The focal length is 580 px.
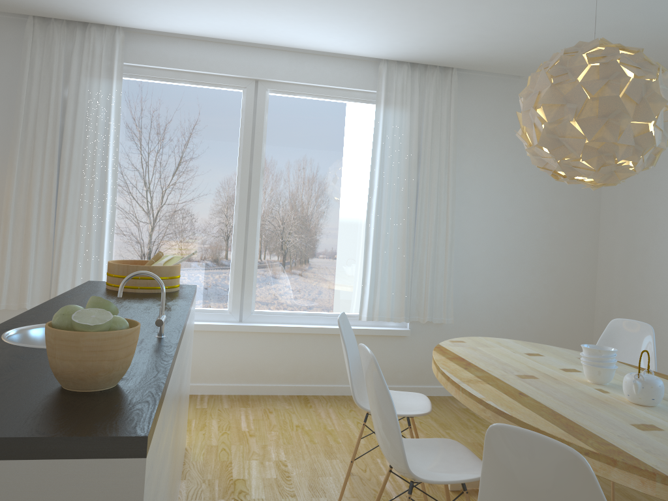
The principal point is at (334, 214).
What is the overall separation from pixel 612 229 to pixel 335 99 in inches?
102

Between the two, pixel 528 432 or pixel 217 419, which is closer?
pixel 528 432

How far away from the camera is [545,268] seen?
16.3 feet

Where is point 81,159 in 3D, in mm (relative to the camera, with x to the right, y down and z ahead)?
(-1828, -395, 4174)

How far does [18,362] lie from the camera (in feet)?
4.89

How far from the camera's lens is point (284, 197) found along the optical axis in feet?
15.2

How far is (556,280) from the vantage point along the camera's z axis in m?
5.00

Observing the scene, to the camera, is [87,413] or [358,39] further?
[358,39]

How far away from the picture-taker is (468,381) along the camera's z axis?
2456 millimetres

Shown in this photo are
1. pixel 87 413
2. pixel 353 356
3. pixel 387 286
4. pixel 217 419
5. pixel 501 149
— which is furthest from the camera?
pixel 501 149

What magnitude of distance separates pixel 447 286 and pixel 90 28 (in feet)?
11.0

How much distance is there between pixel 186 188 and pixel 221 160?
13.7 inches

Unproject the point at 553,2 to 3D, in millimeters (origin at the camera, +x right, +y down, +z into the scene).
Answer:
(1251, -1207, 3290)

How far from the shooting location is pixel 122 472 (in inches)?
41.1

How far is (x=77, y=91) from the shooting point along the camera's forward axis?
165 inches

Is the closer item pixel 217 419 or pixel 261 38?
pixel 217 419

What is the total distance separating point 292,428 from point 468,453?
1.73 m

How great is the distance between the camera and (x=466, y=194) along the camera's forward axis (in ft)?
15.9

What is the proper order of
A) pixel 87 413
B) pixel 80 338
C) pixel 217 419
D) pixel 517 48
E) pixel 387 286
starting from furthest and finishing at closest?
pixel 387 286, pixel 517 48, pixel 217 419, pixel 80 338, pixel 87 413

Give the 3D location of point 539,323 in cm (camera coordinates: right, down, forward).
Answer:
(176, 94, 496)

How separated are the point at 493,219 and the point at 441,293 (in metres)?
0.78

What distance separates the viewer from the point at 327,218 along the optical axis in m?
4.70

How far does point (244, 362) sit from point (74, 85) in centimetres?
241
